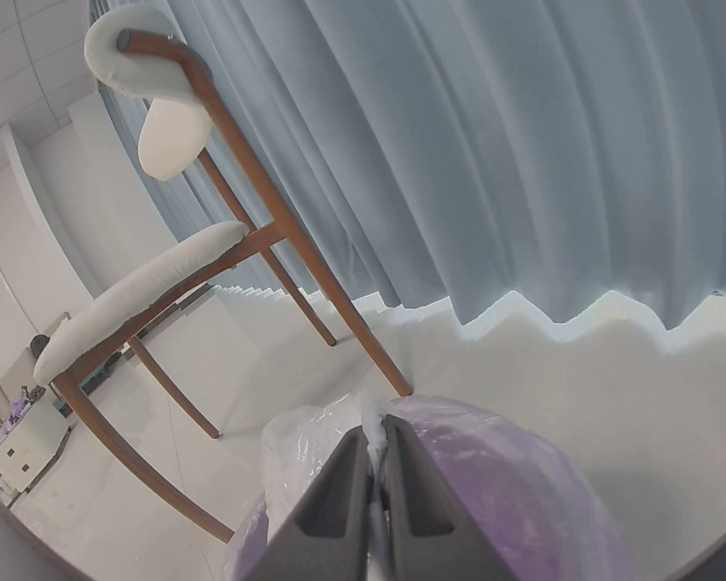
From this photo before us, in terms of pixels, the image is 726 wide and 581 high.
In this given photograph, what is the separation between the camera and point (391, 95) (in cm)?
38.4

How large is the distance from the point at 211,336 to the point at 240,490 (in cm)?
110.4

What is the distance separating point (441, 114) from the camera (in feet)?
1.30

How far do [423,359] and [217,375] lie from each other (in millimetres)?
852

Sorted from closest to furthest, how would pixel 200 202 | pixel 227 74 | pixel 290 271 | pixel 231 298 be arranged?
pixel 227 74 < pixel 290 271 < pixel 200 202 < pixel 231 298

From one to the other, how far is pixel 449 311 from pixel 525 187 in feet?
1.22

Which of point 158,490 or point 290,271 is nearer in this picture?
point 158,490

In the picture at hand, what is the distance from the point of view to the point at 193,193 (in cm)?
132.5

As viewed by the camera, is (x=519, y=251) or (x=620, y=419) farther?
(x=519, y=251)

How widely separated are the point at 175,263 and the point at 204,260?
3.5 cm

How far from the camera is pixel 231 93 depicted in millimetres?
619

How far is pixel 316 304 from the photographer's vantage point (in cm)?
108.0

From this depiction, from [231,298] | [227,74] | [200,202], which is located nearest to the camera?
[227,74]

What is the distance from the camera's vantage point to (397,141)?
413 mm

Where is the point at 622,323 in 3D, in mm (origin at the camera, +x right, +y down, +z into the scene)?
(444, 61, 367)

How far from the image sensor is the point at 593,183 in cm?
30.7

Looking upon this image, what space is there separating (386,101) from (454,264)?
307 mm

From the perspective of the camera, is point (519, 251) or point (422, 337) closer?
point (519, 251)

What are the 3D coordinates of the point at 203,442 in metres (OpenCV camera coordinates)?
(-0.470, 0.442, 0.708)

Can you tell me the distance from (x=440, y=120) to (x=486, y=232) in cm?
21.4

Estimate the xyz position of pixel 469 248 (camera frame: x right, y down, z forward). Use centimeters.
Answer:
(19.6, -7.8, 49.5)

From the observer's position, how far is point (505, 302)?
0.58 metres

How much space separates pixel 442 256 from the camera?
0.50 meters
